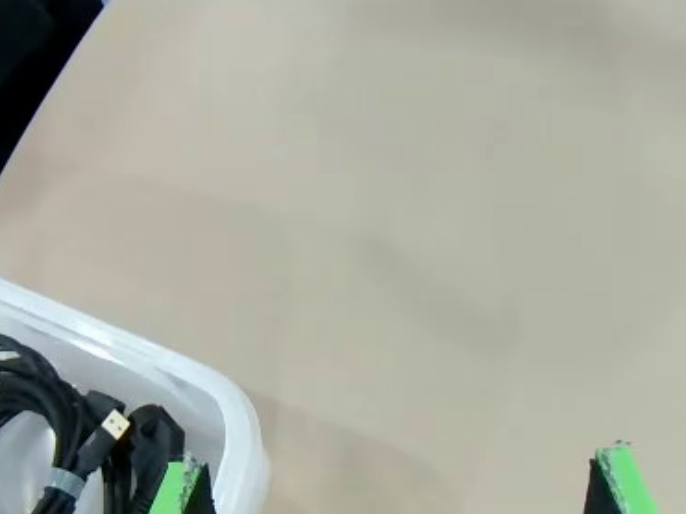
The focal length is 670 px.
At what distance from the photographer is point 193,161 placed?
48.4 cm

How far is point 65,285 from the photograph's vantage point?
460mm

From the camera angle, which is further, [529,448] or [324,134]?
[324,134]

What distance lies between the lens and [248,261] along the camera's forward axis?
44.2 centimetres

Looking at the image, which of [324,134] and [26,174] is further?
[26,174]

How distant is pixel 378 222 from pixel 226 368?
135mm

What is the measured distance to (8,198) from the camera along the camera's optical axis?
50.6cm

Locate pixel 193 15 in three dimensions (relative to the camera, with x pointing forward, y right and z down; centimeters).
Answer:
(55.2, -13.2, -21.0)

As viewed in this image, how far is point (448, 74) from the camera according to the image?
479mm

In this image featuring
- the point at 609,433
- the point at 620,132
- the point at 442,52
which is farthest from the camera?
the point at 442,52

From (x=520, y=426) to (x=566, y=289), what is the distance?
90 mm

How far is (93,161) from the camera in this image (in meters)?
0.503

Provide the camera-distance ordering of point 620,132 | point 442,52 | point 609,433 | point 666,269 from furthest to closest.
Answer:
point 442,52, point 620,132, point 666,269, point 609,433

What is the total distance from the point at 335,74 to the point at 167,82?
0.139 meters

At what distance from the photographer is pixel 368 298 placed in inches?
16.41

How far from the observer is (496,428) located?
0.371m

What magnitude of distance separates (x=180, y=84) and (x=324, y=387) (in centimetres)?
27.6

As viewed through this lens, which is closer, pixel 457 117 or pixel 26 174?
pixel 457 117

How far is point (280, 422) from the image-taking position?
15.51 inches

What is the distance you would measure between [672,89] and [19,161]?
52.0 centimetres

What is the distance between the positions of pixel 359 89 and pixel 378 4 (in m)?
0.089

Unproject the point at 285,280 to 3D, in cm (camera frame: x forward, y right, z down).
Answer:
(43.2, -3.7, 1.5)

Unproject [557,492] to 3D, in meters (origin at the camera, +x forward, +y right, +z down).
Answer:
(0.349, 0.120, 0.133)
